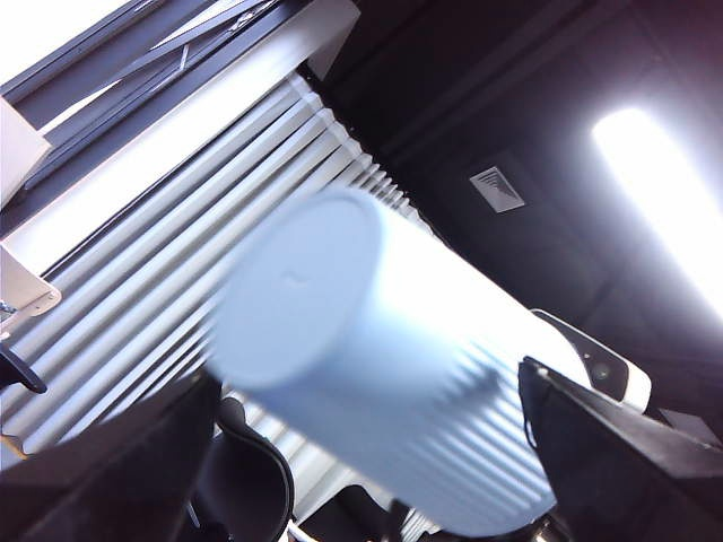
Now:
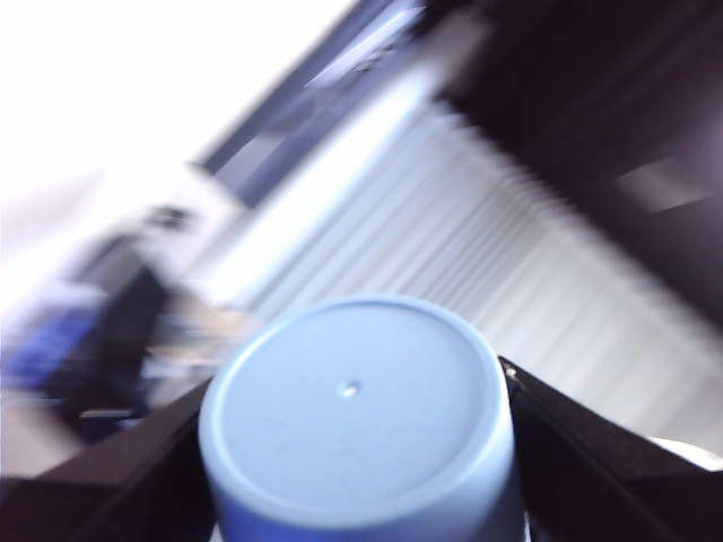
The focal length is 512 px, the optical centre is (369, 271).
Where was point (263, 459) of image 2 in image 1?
moved
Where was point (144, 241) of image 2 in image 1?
out of view
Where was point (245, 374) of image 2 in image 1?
moved
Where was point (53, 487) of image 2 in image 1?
on the gripper
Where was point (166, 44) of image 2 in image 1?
out of view
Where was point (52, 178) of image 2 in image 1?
out of view
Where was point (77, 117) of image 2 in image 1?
out of view
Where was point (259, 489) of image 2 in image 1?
moved
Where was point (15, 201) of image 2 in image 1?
out of view
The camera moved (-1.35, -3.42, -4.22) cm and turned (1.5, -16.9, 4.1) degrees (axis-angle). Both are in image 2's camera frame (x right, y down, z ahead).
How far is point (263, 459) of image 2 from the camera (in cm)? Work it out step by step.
Same point in image 1: it moved, so can't triangulate
Depth ≈ 8.6 cm
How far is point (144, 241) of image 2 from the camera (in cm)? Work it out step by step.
Same point in image 1: out of view, so can't triangulate
Depth ≈ 115.1 cm
